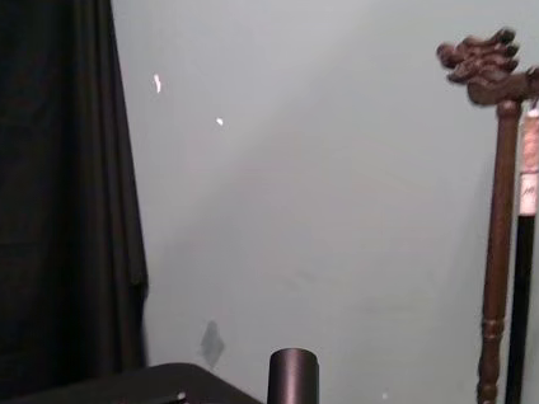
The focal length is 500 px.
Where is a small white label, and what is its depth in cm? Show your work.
Position in the image: (529, 179)
Edges: (528, 215), (529, 172)
Size in pixels = √((529 - 528)² + (215 - 172)²) = 43 px
Actual size ≈ 2.1 cm
Depth = focal length × actual size / size in pixels = 500 × 2.1 / 43 = 24.4 cm
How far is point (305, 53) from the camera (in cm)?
53.9
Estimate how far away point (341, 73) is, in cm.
50.3
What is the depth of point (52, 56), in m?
0.86
